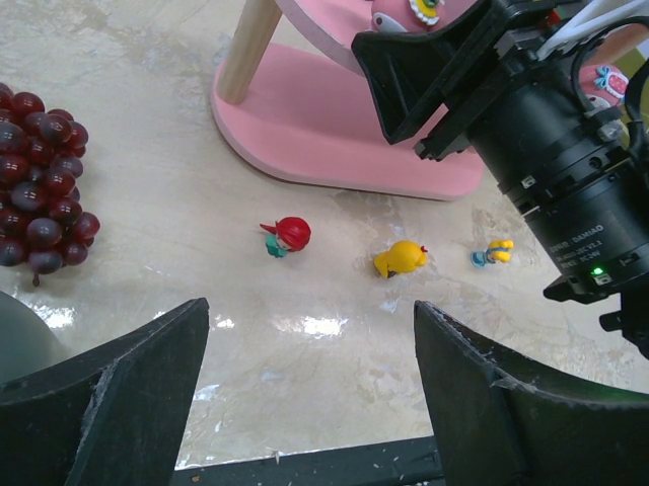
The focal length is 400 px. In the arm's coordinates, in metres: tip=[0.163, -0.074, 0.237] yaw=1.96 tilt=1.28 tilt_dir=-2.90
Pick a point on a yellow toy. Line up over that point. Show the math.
Yellow toy: pixel (407, 255)
Where the gripper would land: (198, 370)
Gap right in the image ≈ 0.190 m
Gap up in the image ≈ 0.122 m
Image right, in the arm's axes = (cos(yaw), sin(yaw)) = (cos(1.96), sin(1.96)) = (-0.379, 0.925)
Image up, in the arm's axes = (-sin(yaw), cos(yaw)) = (-0.925, -0.379)
Move = gap right × image right + gap up × image up = 0.190 × (-0.379, 0.925) + 0.122 × (-0.925, -0.379) = (-0.185, 0.130) m
New position = tip + move = (0.163, -0.074) + (-0.185, 0.130) = (-0.022, 0.056) m
Length of the move = √((-0.185)² + 0.130²) = 0.226 m
Already lined up (within 0.02 m)? 0.226 ≥ 0.02, so no
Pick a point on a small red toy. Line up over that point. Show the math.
Small red toy: pixel (289, 237)
Where the gripper would land: (198, 370)
Gap right in the image ≈ 0.061 m
Gap up in the image ≈ 0.119 m
Image right, in the arm's axes = (cos(yaw), sin(yaw)) = (cos(1.96), sin(1.96)) = (-0.379, 0.925)
Image up, in the arm's axes = (-sin(yaw), cos(yaw)) = (-0.925, -0.379)
Move = gap right × image right + gap up × image up = 0.061 × (-0.379, 0.925) + 0.119 × (-0.925, -0.379) = (-0.133, 0.011) m
New position = tip + move = (0.163, -0.074) + (-0.133, 0.011) = (0.030, -0.063) m
Length of the move = √((-0.133)² + 0.011²) = 0.133 m
Already lined up (within 0.02 m)? 0.133 ≥ 0.02, so no
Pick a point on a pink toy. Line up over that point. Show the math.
Pink toy: pixel (392, 15)
Where the gripper would land: (198, 370)
Gap right in the image ≈ 0.049 m
Gap up in the image ≈ 0.188 m
Image right, in the arm's axes = (cos(yaw), sin(yaw)) = (cos(1.96), sin(1.96)) = (-0.379, 0.925)
Image up, in the arm's axes = (-sin(yaw), cos(yaw)) = (-0.925, -0.379)
Move = gap right × image right + gap up × image up = 0.049 × (-0.379, 0.925) + 0.188 × (-0.925, -0.379) = (-0.192, -0.026) m
New position = tip + move = (0.163, -0.074) + (-0.192, -0.026) = (-0.029, -0.100) m
Length of the move = √((-0.192)² + (-0.026)²) = 0.194 m
Already lined up (within 0.02 m)? 0.194 ≥ 0.02, so no
